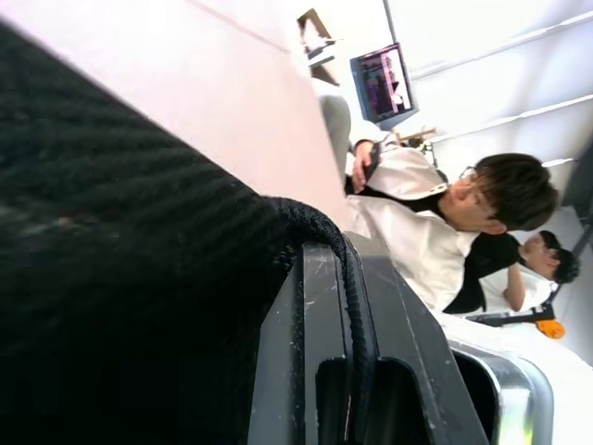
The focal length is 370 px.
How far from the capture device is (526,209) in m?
0.861

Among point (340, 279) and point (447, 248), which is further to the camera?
point (447, 248)

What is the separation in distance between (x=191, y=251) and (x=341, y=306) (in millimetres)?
31

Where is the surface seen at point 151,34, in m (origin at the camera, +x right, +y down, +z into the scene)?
(-0.089, -0.115, 0.220)

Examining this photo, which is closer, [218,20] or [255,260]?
[255,260]

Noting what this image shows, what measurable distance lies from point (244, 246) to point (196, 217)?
0.013 metres

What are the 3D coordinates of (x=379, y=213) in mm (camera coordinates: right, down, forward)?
(212, -25, 942)

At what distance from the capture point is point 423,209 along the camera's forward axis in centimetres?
96.8

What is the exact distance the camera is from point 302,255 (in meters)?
0.076

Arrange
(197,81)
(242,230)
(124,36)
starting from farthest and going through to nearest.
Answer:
(197,81) → (124,36) → (242,230)

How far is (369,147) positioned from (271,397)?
3.213 ft

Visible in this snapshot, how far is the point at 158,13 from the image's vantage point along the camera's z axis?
0.233 metres

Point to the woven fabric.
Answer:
(112, 279)

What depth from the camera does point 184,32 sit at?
0.845 ft

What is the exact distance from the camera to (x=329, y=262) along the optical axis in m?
0.075

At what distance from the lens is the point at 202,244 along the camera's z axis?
0.075 m

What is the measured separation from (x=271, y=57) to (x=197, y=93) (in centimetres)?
19.9

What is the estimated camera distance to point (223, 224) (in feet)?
0.262
